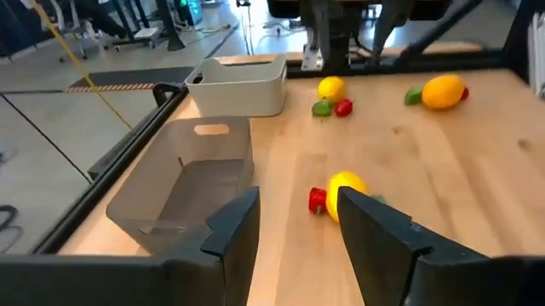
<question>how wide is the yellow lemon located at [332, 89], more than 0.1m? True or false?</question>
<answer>False.</answer>
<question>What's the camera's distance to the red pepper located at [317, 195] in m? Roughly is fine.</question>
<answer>0.35m.</answer>
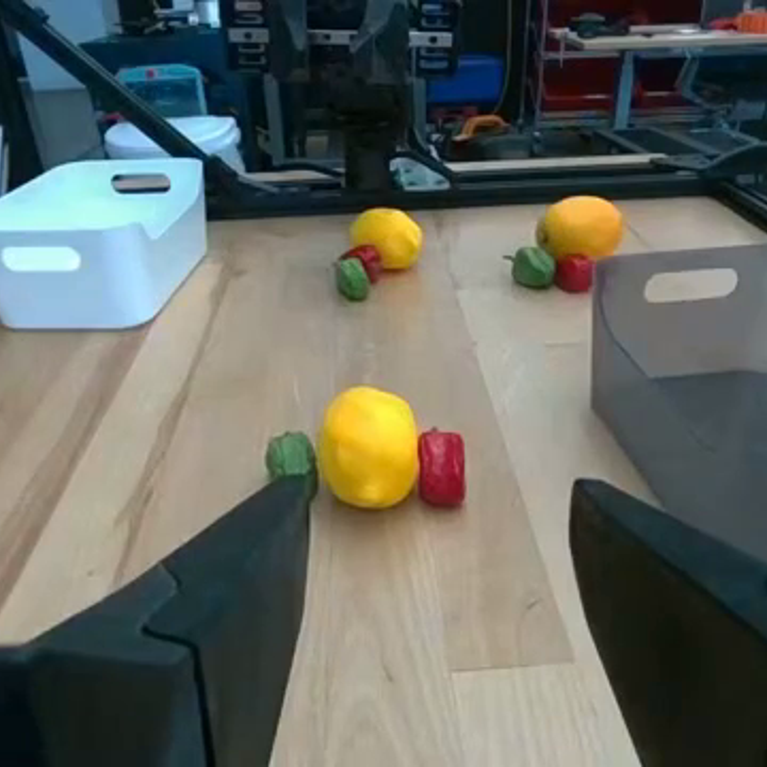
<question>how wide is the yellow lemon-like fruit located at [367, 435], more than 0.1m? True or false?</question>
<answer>False.</answer>
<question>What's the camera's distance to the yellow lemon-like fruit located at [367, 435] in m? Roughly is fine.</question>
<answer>0.32m.</answer>
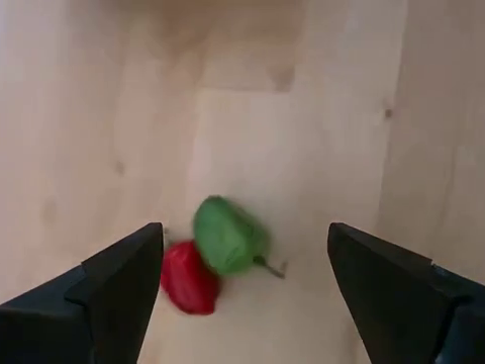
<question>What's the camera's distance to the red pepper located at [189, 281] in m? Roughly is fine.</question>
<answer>0.15m.</answer>
